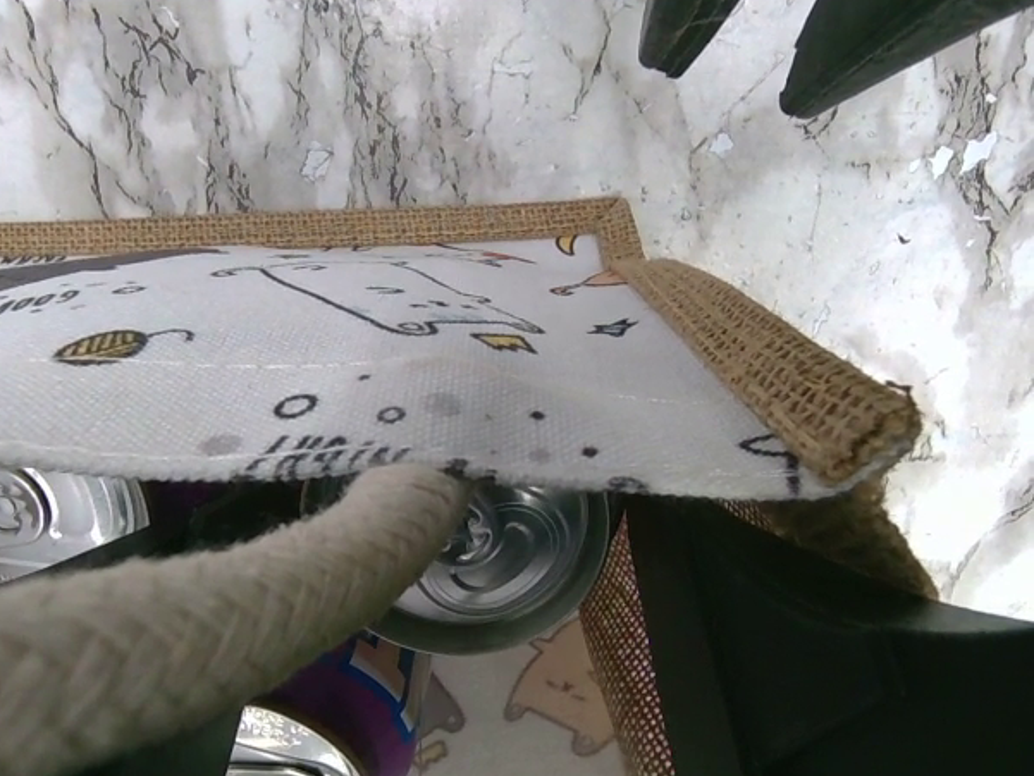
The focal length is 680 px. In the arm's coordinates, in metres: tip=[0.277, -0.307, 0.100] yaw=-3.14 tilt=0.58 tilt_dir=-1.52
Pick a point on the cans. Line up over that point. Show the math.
Cans: at (510, 551)
Going straight down, the gripper lands at: (457, 480)
Error right in the picture ≈ 0.012 m
Error up in the picture ≈ 0.000 m
Picture right, in the arm's axes = (cos(yaw), sin(yaw)) = (cos(-3.14), sin(-3.14)) = (-1.000, -0.002)
Picture up, in the arm's axes = (-sin(yaw), cos(yaw)) = (0.002, -1.000)
Move = error right × picture right + error up × picture up = 0.012 × (-1.000, -0.002) + 0.000 × (0.002, -1.000) = (-0.012, 0.000) m
New position = tip + move = (0.277, -0.307) + (-0.012, 0.000) = (0.265, -0.307) m
Distance to move = √((-0.012)² + 0.000²) = 0.012 m
Already lined up (within 0.02 m)? 0.012 < 0.02, so yes
